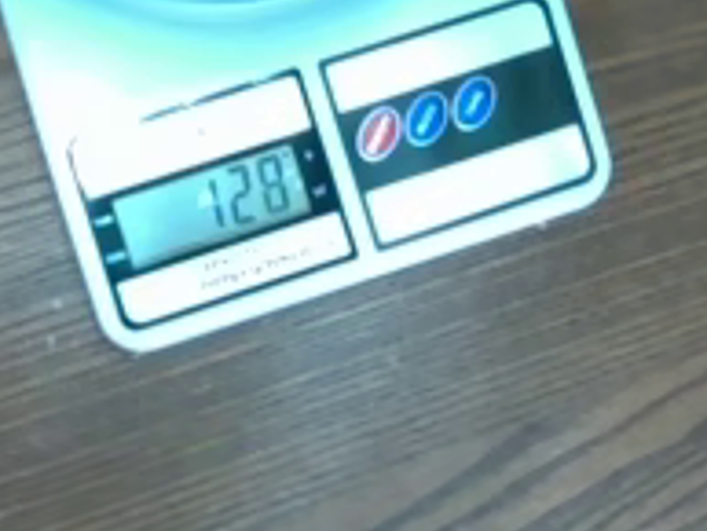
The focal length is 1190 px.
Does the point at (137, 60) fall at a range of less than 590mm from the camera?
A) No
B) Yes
B)
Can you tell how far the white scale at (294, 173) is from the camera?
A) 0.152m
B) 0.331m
B)
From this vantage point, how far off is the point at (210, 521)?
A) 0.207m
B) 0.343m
B)
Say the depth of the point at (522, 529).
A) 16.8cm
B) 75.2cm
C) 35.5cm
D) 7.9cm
C)
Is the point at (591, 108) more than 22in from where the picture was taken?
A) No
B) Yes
A)
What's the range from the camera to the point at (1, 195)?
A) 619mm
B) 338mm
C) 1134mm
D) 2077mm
B)
